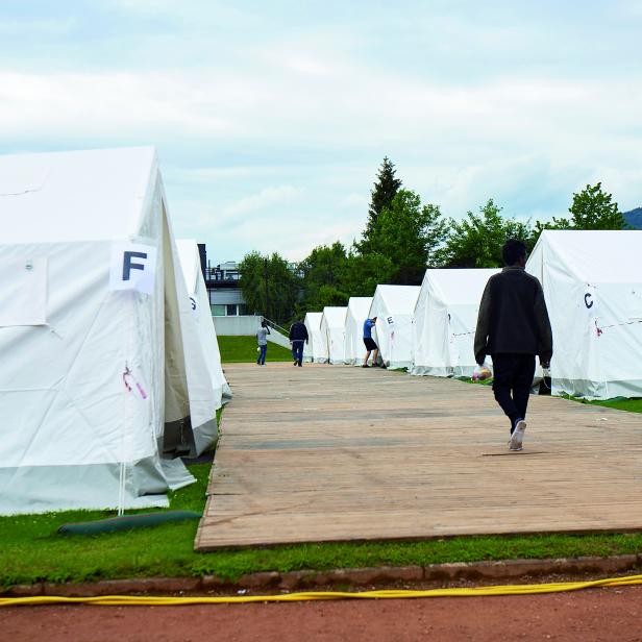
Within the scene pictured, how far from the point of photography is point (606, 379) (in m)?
13.7

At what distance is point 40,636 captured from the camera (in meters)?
3.42

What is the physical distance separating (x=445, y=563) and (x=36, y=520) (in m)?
2.63

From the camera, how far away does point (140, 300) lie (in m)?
6.08

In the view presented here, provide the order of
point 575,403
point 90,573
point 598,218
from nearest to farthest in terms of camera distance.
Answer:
point 90,573 < point 575,403 < point 598,218

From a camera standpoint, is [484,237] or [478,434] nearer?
[478,434]

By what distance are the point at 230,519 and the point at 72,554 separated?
960 mm

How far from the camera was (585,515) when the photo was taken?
4.85 meters

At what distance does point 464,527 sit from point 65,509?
264 centimetres

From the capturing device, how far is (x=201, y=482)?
6.61m

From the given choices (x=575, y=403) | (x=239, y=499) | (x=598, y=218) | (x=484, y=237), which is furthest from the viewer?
(x=484, y=237)

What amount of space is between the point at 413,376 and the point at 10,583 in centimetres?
1970

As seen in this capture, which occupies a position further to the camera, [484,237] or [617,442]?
[484,237]

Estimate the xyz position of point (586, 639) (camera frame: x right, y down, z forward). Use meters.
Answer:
(1.00, 1.20, 3.27)

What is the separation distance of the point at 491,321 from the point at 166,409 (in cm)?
307

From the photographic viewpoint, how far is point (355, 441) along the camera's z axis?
8656 millimetres

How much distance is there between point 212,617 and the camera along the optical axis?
3.58 metres

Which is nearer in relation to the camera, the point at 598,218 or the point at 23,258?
the point at 23,258

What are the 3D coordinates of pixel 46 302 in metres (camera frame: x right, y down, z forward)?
(-1.90, -0.13, 5.99)

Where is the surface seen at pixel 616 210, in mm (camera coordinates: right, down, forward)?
(15104, -5674, 44375)

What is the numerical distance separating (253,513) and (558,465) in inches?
111

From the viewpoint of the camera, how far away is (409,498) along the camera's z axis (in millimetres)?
5492

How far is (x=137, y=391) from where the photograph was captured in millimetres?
5871
